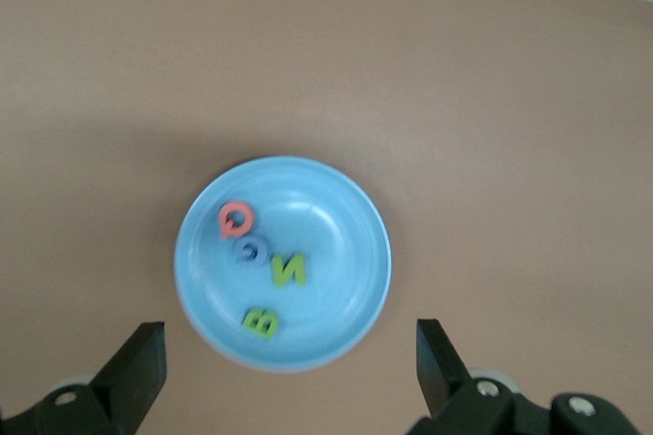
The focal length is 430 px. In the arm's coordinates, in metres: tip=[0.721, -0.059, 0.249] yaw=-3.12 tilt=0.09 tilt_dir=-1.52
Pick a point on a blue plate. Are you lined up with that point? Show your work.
Blue plate: pixel (314, 215)
Where the gripper would land: (305, 227)
Error right in the image ≈ 0.008 m
Error up in the image ≈ 0.013 m
Image right, in the arm's axes = (cos(yaw), sin(yaw)) = (cos(-3.12), sin(-3.12)) = (-1.000, -0.022)
Image up, in the arm's axes = (-sin(yaw), cos(yaw)) = (0.022, -1.000)
Move = error right × image right + error up × image up = 0.008 × (-1.000, -0.022) + 0.013 × (0.022, -1.000) = (-0.008, -0.013) m
New position = tip + move = (0.721, -0.059) + (-0.008, -0.013) = (0.713, -0.072) m
Distance to move = √((-0.008)² + (-0.013)²) = 0.015 m
Lined up (within 0.02 m)? 0.015 < 0.02, so yes
